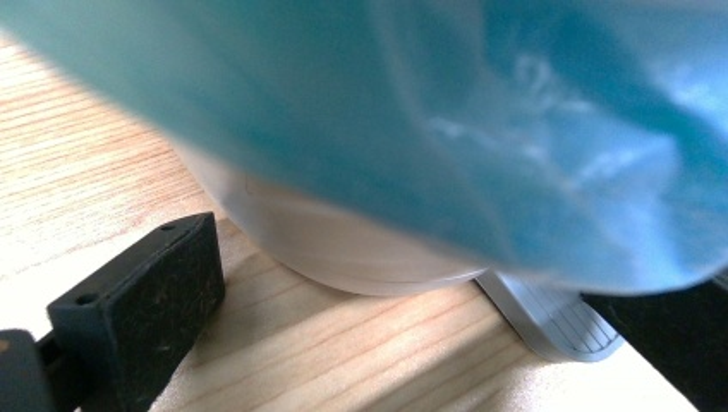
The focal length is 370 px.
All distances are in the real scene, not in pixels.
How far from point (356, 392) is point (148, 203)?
0.247 feet

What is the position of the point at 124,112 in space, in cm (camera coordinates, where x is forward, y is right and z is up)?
(10.6, -6.9, 2.7)

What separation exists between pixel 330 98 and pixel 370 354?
0.210 ft

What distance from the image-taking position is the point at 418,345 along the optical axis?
3.64 inches

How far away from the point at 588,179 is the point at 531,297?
0.120 ft

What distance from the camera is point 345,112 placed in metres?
0.093

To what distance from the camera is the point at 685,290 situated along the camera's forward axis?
0.066 m

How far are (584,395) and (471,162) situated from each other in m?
0.064

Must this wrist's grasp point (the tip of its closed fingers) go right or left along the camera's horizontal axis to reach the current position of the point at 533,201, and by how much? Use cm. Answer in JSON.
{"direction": "right", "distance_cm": 3.2}

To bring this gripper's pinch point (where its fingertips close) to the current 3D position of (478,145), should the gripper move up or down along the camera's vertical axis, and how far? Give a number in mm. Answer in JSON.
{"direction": "up", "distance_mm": 23}

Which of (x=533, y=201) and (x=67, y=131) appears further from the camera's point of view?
(x=67, y=131)

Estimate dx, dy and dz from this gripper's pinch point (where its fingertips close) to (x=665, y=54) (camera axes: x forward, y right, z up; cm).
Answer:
(0.1, 8.4, 5.5)

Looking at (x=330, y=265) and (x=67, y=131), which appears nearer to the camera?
(x=330, y=265)

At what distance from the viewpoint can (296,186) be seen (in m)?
0.088

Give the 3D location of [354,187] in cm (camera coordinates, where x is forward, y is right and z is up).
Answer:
(8.9, -0.2, 0.4)

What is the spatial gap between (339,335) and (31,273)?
78 millimetres

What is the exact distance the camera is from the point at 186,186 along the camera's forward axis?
0.101 meters

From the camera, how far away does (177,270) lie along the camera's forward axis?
6.7 centimetres

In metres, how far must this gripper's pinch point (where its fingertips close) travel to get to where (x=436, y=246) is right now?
0.029

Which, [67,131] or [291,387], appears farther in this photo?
[67,131]

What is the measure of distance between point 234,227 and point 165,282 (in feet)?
0.094

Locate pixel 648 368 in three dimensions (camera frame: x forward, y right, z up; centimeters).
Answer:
(9.1, 7.0, -4.0)

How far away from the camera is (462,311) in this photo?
9.7 centimetres

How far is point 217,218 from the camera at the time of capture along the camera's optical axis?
93 millimetres

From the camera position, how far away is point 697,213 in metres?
0.096
